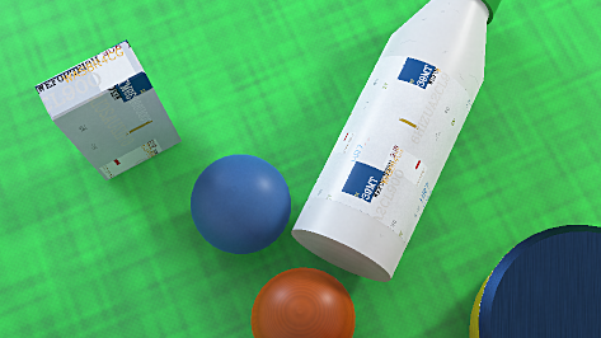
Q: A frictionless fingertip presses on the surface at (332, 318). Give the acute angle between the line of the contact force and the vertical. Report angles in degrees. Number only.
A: 36
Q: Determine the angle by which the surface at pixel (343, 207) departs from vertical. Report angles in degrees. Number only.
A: 78
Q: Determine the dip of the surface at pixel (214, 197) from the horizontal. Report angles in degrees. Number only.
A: 25
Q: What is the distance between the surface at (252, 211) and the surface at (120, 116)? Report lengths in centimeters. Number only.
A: 6.6
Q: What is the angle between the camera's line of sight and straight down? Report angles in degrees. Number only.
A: 20
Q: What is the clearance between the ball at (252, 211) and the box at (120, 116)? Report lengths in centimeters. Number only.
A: 2.8
